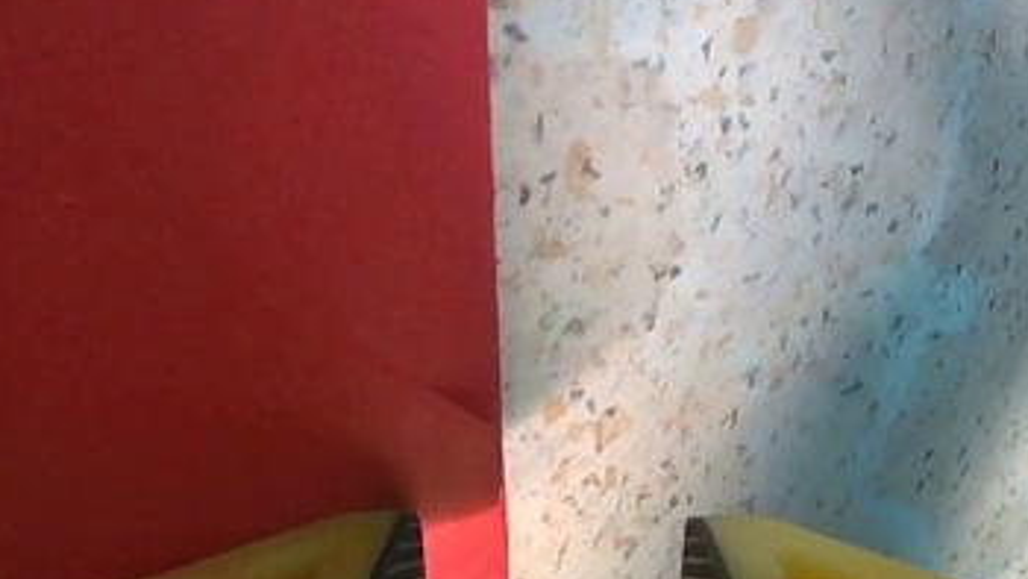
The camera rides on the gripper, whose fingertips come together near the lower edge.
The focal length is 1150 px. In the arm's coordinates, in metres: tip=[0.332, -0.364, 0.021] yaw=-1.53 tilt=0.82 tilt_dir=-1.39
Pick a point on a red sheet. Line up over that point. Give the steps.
Red sheet: at (48, 248)
Where the gripper would land: (481, 519)
Offset right in the image ~ -0.032 m
Offset up in the image ~ 0.037 m
Image right, in the arm's axes = (cos(yaw), sin(yaw)) = (cos(-1.53), sin(-1.53)) = (0.041, -0.999)
Image up, in the arm's axes = (-sin(yaw), cos(yaw)) = (0.999, 0.041)
Move = offset right * image right + offset up * image up = -0.032 * (0.041, -0.999) + 0.037 * (0.999, 0.041) = (0.036, 0.033) m
New position = tip + move = (0.332, -0.364) + (0.036, 0.033) = (0.368, -0.331) m
Length of the move = sqrt(0.036**2 + 0.033**2) = 0.049 m
Lined up to begin with (within 0.02 m)? 0.049 >= 0.02, so no
